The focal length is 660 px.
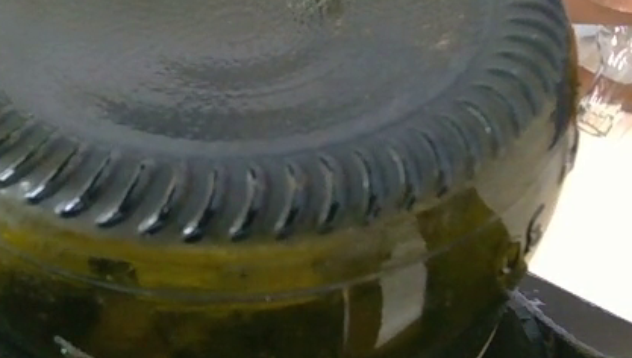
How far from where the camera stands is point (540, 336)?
0.085 meters

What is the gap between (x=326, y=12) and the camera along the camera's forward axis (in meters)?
0.065

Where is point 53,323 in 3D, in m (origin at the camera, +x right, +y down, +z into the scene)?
(-0.024, 0.013, 0.059)

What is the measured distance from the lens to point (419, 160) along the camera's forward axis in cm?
5.7

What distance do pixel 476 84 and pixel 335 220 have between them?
0.020 metres

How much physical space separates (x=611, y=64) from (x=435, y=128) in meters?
0.501

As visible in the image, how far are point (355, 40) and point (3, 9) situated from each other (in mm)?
35

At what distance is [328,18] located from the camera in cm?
6.5

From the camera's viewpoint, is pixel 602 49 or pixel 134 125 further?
pixel 602 49

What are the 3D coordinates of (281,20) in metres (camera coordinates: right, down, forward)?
(-0.004, -0.016, 0.064)

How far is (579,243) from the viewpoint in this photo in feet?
1.631

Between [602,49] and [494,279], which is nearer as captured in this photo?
[494,279]

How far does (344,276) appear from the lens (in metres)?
0.054

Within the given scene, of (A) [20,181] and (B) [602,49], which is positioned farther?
(B) [602,49]

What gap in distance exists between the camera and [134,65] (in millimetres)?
60

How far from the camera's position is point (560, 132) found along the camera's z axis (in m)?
0.063

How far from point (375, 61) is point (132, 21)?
2.4 cm

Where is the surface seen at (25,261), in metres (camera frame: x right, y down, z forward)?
(-0.024, 0.007, 0.054)

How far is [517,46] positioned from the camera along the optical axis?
63mm
